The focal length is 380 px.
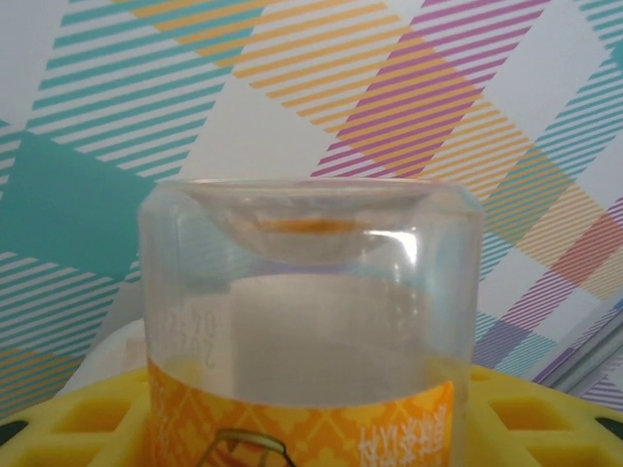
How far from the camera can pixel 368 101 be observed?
0.901 ft

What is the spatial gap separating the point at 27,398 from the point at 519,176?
1.586 ft

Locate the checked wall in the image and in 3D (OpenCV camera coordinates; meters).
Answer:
[467,88], at (0.125, -0.113, 0.293)

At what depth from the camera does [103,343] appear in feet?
0.627

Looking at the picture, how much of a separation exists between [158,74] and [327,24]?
10.9 centimetres

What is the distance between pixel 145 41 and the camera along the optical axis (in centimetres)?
21.4

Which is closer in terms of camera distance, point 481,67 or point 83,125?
point 83,125

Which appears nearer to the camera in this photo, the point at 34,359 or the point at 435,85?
the point at 435,85

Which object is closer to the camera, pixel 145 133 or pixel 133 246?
pixel 145 133

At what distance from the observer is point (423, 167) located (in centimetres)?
32.2

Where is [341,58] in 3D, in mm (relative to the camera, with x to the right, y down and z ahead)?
(23, -117, 252)

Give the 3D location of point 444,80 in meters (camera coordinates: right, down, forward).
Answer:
(0.103, -0.115, 0.283)

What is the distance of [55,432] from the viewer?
61 millimetres

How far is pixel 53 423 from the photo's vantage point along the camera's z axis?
62mm

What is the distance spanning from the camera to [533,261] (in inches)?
17.49

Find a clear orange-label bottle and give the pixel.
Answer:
(311, 321)

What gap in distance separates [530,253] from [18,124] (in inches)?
18.93

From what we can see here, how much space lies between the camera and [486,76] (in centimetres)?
29.3

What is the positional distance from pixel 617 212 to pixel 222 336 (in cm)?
54.1
